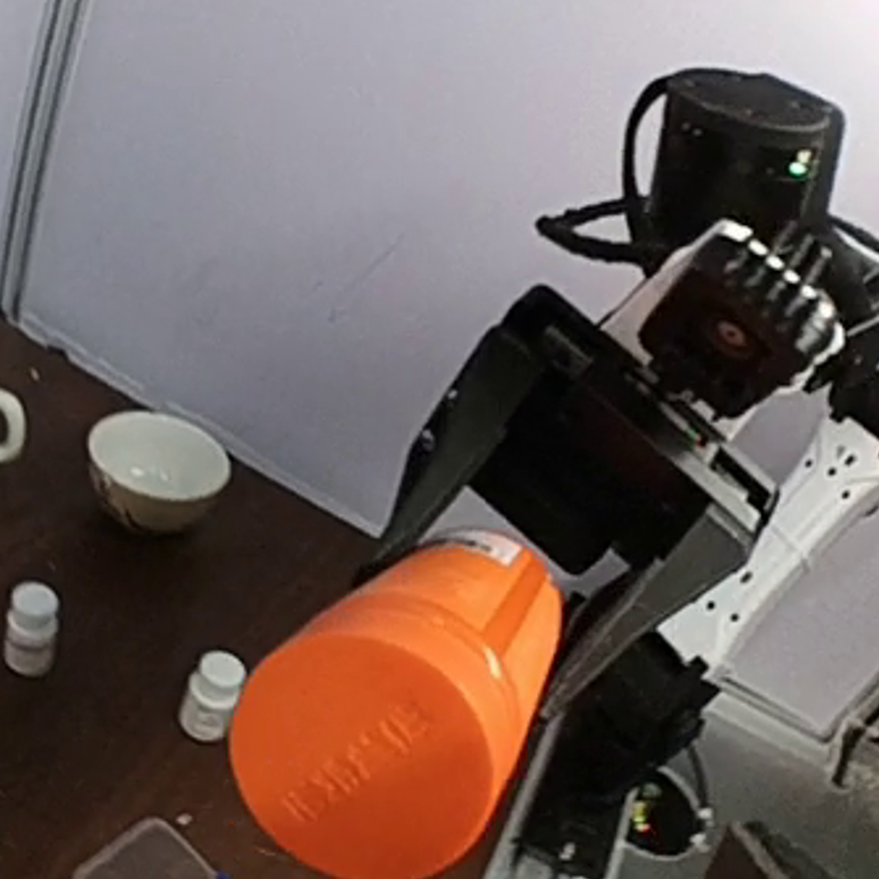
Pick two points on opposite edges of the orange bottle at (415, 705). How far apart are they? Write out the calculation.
Actual size ≈ 4.7 cm
Endpoints: (286, 641), (519, 757)
Size in pixels = sqrt((519 - 286)^2 + (757 - 641)^2) = 260 px
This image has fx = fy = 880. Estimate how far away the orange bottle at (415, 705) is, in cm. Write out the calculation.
Depth = focal length * actual size / size in pixels = 880 * 4.7 / 260 = 15.9 cm
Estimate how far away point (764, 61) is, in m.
0.592
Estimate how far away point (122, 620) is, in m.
0.625
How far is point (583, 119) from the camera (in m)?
0.670
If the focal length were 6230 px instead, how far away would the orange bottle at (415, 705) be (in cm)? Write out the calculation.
Depth = focal length * actual size / size in pixels = 6230 * 4.7 / 260 = 112.6 cm
